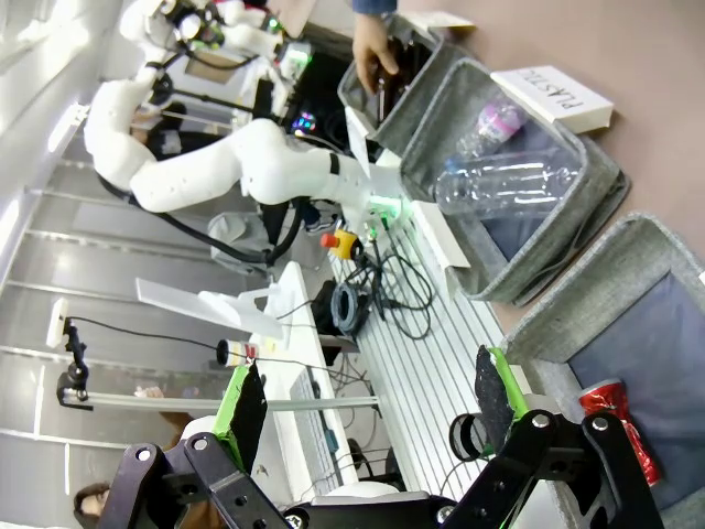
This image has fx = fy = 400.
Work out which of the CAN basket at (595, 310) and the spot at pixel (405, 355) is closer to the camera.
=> The CAN basket at (595, 310)
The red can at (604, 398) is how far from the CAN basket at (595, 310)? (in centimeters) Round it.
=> About 10 cm
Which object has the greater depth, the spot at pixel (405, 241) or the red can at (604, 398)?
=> The spot at pixel (405, 241)
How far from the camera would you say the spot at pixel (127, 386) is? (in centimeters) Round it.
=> About 241 cm
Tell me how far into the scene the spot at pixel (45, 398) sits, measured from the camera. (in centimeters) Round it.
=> About 199 cm
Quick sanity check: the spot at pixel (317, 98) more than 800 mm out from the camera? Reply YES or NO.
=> YES
